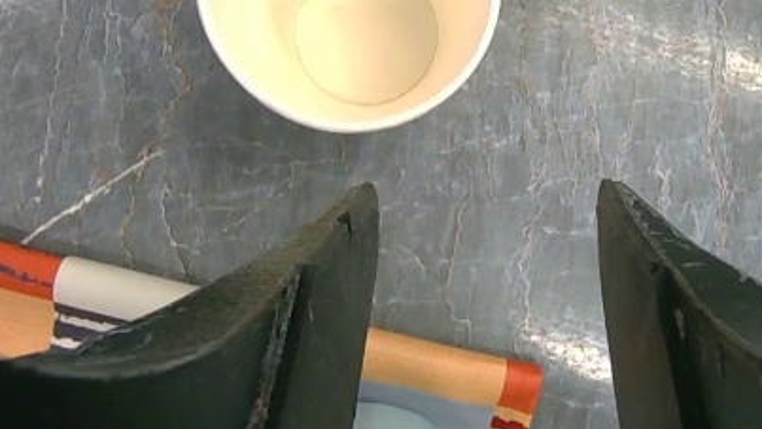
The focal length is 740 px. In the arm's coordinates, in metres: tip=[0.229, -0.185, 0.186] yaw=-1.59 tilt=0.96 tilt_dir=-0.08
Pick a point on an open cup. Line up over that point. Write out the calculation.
Open cup: pixel (356, 12)
Going straight down, the gripper lands at: (458, 182)
Error right in the picture ≈ -0.043 m
Error up in the picture ≈ 0.073 m
Picture right, in the arm's axes = (cos(yaw), sin(yaw)) = (cos(-1.59), sin(-1.59)) = (-0.019, -1.000)
Picture up, in the arm's axes = (-sin(yaw), cos(yaw)) = (1.000, -0.019)
Move = error right × picture right + error up × picture up = -0.043 × (-0.019, -1.000) + 0.073 × (1.000, -0.019) = (0.074, 0.042) m
New position = tip + move = (0.229, -0.185) + (0.074, 0.042) = (0.303, -0.143) m
Distance to move = √(0.074² + 0.042²) = 0.085 m
Lined up before moving (within 0.02 m)? 0.085 ≥ 0.02, so no
